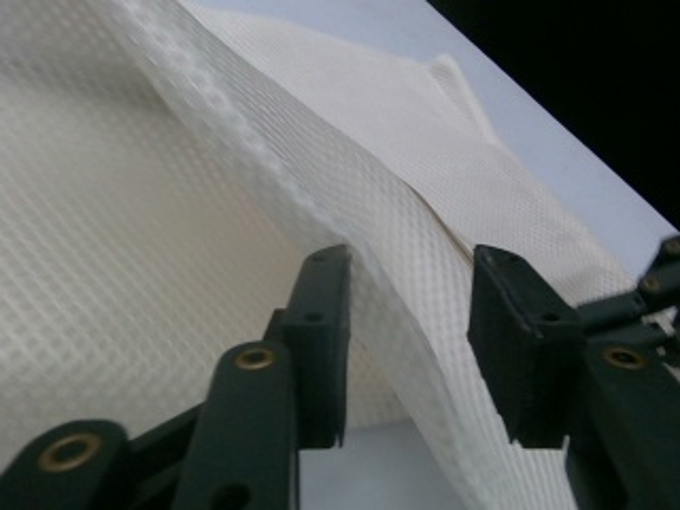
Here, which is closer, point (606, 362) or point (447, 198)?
point (606, 362)

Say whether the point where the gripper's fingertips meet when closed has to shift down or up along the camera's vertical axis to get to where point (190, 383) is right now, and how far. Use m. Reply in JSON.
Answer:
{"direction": "down", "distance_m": 0.036}

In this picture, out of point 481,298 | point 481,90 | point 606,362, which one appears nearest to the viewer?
point 606,362

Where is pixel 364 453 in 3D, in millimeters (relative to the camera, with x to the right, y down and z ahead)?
(10, 78, 180)

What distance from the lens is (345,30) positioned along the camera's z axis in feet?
1.255

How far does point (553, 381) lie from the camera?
0.241ft

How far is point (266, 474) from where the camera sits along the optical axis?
51 millimetres

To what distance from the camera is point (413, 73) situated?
15.34 inches

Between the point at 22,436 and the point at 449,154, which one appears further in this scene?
the point at 449,154

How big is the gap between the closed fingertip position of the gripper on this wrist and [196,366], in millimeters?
90

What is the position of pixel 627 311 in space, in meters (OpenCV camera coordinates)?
(0.120, 0.023, 0.184)

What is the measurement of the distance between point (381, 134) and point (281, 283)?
163 mm

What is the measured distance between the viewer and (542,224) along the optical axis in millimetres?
332

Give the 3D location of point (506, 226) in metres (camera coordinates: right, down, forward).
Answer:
(0.116, -0.020, 0.313)

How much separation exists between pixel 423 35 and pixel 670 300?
360 millimetres

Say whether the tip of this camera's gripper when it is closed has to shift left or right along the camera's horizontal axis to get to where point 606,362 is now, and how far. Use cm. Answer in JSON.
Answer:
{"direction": "right", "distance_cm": 2.4}

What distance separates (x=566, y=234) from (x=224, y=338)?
0.272m

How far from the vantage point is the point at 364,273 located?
0.386ft

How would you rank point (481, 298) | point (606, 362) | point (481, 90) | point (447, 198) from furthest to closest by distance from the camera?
point (481, 90), point (447, 198), point (481, 298), point (606, 362)

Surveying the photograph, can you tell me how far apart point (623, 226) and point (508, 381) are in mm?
371

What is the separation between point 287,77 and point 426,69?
0.505 feet

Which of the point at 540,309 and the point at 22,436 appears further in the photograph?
the point at 22,436

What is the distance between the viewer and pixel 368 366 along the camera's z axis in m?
0.187

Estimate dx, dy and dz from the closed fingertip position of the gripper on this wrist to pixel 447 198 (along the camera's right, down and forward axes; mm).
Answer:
(56, -45, 191)

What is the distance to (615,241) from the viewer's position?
35.9 cm

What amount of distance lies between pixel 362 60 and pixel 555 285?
225mm

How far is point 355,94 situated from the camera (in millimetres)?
332
